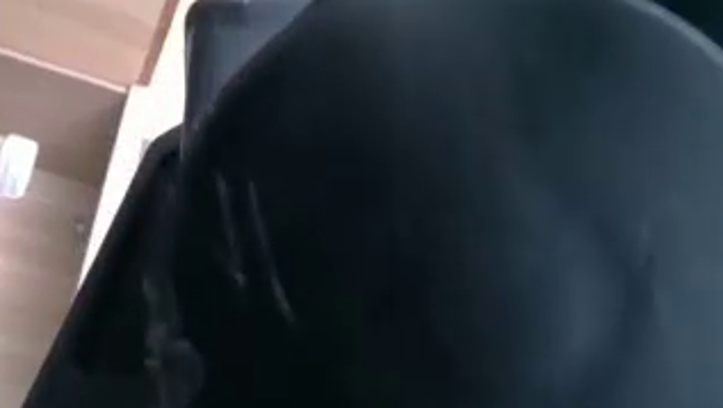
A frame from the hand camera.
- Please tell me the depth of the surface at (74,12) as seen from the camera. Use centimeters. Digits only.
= 80.8
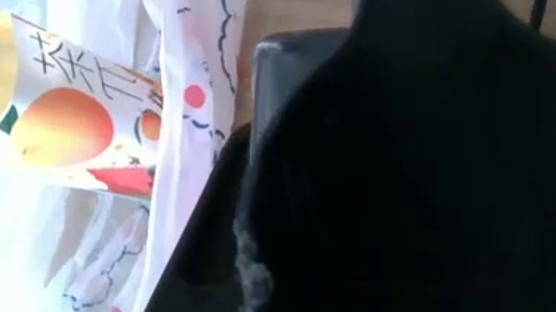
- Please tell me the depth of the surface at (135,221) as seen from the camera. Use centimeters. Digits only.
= 28.9
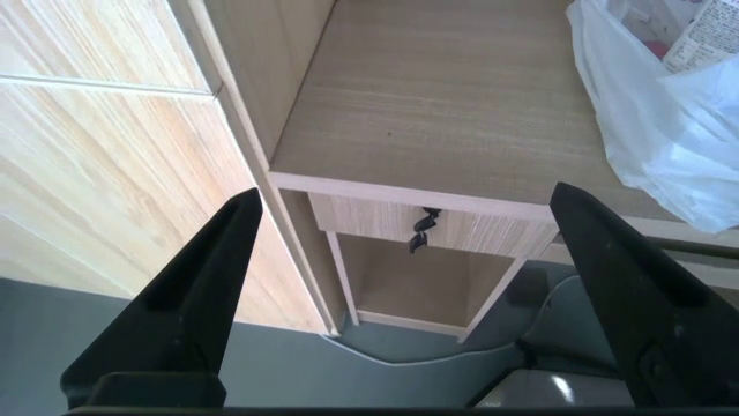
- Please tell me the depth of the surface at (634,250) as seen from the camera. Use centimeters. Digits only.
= 9.3
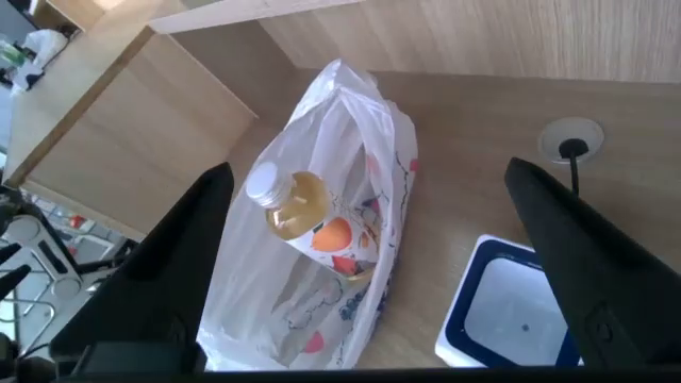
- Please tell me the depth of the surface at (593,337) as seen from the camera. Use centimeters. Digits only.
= 7.9
